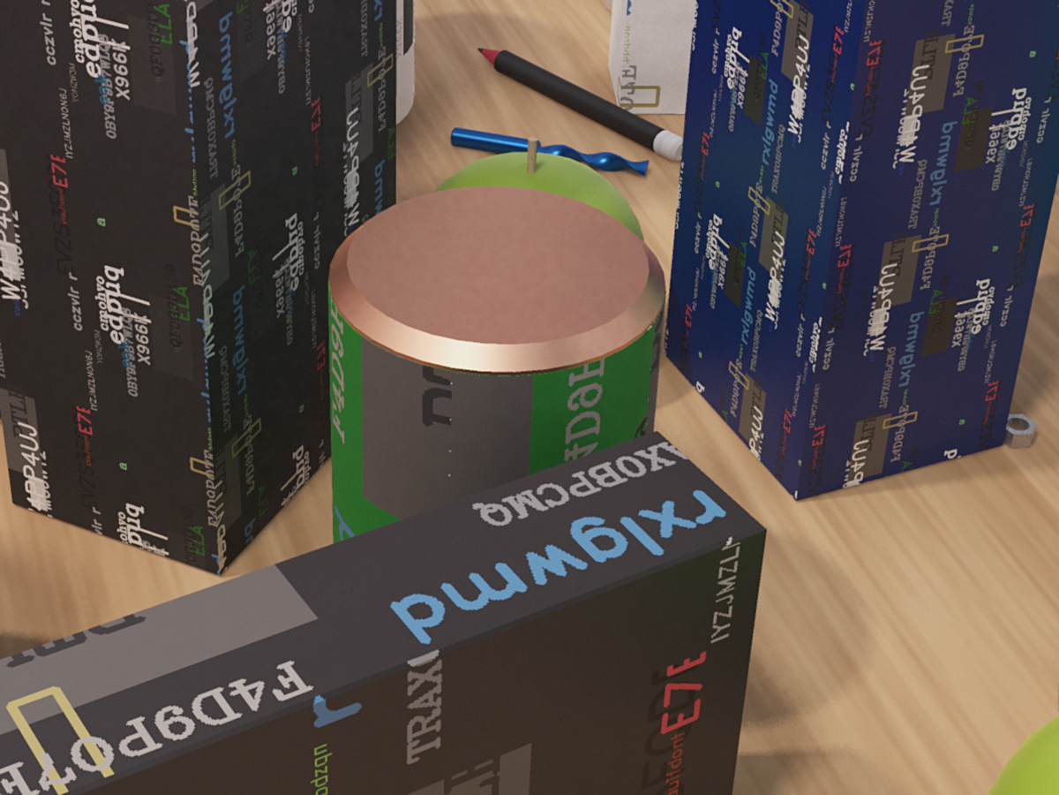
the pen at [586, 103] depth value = 29.5 inches
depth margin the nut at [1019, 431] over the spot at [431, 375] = 6.3 inches
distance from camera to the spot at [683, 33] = 29.2 inches
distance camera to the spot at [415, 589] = 15.5 inches
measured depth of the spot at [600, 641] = 15.9 inches
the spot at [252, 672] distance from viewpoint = 14.7 inches
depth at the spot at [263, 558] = 21.6 inches
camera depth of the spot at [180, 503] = 21.0 inches
